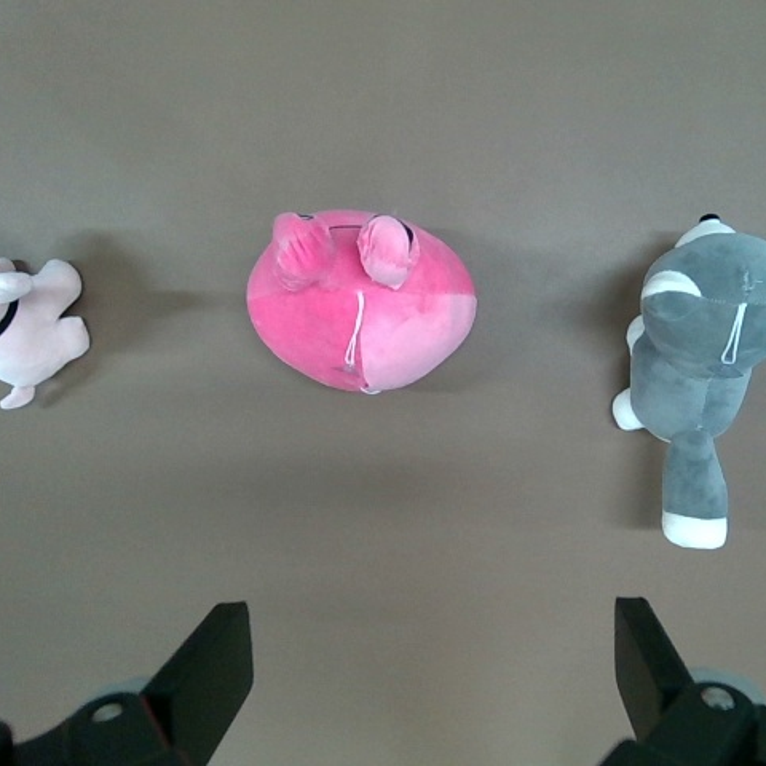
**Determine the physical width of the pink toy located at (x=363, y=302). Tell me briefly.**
Just about 0.173m.

